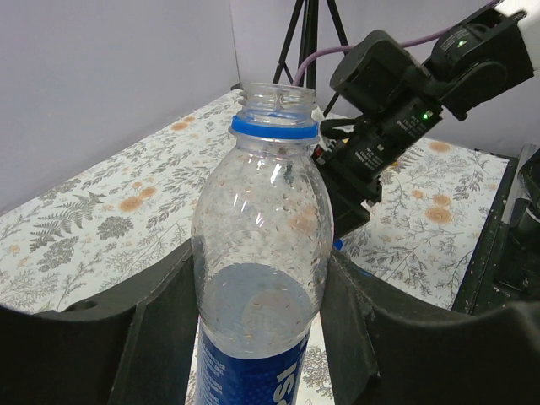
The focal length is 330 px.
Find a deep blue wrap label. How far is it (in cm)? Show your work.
Position in the image: (228, 380)
Edge pixels: (198, 366), (300, 371)
Span in the image = √((300 − 198)² + (371 − 366)²) = 102 px
Physical span ≈ 4.2 cm
Depth = focal length × physical span ÷ span in the image = 330 × 4.2 ÷ 102 = 13.6 cm
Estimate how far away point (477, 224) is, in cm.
51.3
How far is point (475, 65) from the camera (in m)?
0.293
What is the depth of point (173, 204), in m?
0.595
